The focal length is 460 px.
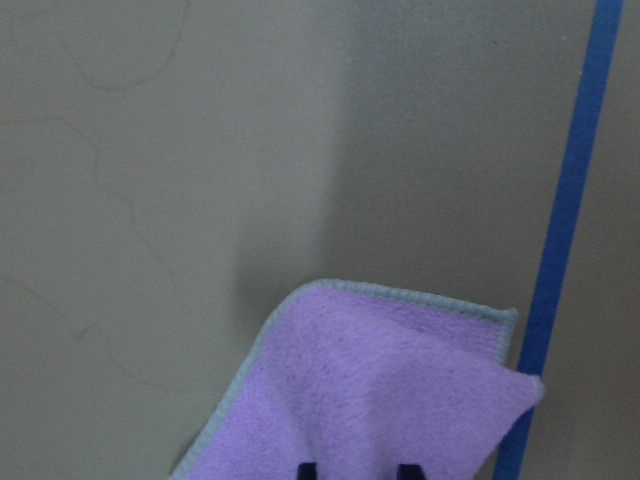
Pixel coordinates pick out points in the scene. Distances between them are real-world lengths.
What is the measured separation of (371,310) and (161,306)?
0.302ft

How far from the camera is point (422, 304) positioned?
0.622 ft

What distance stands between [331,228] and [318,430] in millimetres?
79

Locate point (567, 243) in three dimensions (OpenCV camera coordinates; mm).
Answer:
(98, 2, 184)

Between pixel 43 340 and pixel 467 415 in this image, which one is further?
pixel 43 340

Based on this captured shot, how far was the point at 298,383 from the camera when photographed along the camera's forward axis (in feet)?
0.570

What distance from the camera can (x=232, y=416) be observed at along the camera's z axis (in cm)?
20.0

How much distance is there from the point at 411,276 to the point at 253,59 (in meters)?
0.113

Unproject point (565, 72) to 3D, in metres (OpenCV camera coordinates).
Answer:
(0.096, -0.065, 0.181)

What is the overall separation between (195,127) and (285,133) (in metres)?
0.039

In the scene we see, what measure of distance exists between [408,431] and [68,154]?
0.599 feet

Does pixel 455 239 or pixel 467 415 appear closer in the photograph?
pixel 467 415

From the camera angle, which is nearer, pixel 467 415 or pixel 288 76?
pixel 467 415

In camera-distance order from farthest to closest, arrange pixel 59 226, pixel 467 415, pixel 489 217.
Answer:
pixel 59 226
pixel 489 217
pixel 467 415

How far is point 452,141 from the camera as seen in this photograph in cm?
18.7

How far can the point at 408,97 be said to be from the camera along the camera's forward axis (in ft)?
0.619

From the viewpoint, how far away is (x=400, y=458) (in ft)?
0.504

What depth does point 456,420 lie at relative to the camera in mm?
163

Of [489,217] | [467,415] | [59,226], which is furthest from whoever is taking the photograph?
[59,226]

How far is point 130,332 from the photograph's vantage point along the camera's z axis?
20.6 centimetres

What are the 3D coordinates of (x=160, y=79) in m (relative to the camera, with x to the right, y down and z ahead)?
(-0.070, -0.069, 0.200)

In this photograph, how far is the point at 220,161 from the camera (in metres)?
0.198
